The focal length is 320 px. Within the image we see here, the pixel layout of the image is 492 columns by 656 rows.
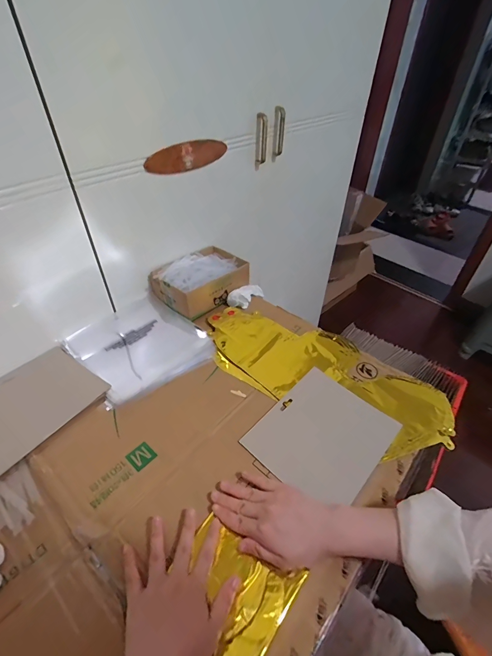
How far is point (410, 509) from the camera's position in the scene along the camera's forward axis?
13.79 inches

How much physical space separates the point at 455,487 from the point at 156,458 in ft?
4.222

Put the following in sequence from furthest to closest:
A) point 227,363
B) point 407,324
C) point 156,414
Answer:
point 407,324 > point 227,363 > point 156,414

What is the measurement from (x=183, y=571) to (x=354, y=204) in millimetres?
1613

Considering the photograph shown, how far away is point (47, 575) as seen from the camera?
357 mm

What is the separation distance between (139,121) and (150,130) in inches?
0.88

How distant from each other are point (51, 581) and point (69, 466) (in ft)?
0.429

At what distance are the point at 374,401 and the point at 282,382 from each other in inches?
6.22

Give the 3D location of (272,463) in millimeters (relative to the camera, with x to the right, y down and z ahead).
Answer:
(37, 191, 454)

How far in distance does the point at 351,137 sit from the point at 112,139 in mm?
692

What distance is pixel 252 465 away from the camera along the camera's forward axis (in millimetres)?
452

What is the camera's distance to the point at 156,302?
74.4 cm

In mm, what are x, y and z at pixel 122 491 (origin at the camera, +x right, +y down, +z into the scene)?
(-164, 217, 425)

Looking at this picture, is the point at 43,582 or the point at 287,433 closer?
the point at 43,582

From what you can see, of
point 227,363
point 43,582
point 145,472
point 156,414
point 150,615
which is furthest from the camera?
point 227,363

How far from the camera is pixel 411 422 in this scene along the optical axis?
51.1 centimetres

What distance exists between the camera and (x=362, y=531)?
35.9cm

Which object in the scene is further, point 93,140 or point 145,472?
point 93,140

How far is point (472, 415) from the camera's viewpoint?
5.025ft

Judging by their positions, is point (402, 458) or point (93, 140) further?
point (93, 140)

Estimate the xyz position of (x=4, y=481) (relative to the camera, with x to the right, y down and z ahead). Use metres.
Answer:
(-0.319, 0.203, 0.425)

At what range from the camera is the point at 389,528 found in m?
0.358

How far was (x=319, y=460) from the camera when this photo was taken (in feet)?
1.511
